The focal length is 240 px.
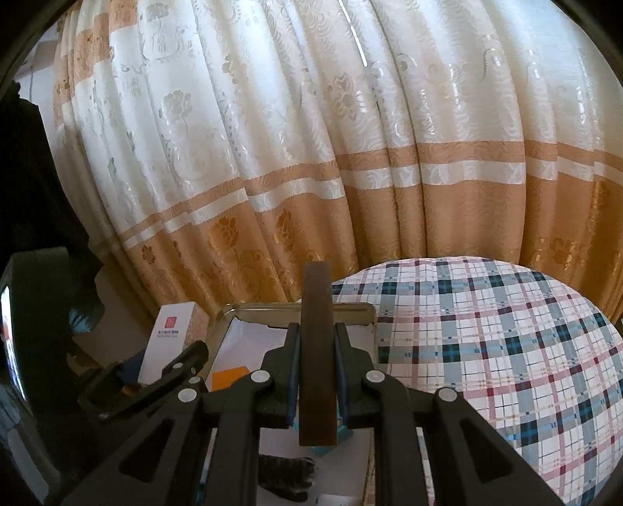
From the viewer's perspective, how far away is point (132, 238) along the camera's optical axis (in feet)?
2.188

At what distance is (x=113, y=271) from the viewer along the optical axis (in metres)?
0.835

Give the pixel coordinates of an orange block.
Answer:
(228,377)

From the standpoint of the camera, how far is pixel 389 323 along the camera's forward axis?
0.288 meters

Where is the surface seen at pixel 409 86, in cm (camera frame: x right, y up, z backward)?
(13.7, 26.2, -25.1)

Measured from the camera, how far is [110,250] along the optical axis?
72.6 centimetres

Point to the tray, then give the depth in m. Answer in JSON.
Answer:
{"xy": [366, 311], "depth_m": 0.263}

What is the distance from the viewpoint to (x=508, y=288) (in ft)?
0.825

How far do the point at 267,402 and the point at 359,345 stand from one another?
0.208 m

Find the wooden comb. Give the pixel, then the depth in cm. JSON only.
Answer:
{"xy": [317, 350], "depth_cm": 10.5}

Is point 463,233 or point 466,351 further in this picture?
point 463,233

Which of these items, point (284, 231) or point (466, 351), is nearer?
point (466, 351)

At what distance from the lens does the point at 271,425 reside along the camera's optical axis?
65 millimetres

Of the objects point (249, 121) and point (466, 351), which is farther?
point (249, 121)

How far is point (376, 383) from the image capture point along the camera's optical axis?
0.246 feet

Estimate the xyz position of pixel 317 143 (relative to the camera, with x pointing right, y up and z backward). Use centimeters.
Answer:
(0.5, 20.2, -34.8)

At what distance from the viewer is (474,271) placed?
301 millimetres

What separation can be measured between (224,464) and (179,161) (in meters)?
0.564

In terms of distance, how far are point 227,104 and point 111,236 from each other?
762 millimetres

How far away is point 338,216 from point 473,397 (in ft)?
1.148
